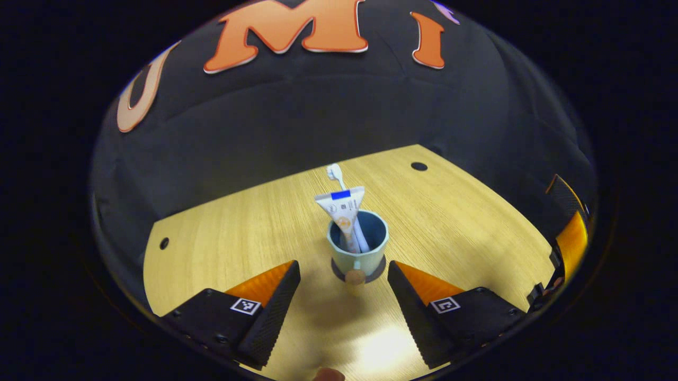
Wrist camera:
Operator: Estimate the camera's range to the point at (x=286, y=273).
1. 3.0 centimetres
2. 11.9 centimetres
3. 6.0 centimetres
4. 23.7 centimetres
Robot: 2. 11.9 centimetres
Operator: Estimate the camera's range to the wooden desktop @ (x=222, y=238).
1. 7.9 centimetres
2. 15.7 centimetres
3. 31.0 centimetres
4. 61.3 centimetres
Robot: 3. 31.0 centimetres
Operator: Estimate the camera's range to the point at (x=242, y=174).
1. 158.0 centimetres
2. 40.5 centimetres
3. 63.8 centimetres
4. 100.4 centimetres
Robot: 2. 40.5 centimetres
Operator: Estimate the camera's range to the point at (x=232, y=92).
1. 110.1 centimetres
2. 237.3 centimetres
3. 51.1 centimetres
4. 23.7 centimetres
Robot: 4. 23.7 centimetres
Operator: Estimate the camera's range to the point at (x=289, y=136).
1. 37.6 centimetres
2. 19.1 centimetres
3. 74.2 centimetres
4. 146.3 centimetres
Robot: 1. 37.6 centimetres
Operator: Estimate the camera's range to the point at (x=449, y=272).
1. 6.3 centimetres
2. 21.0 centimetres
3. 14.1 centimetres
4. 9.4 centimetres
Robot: 2. 21.0 centimetres
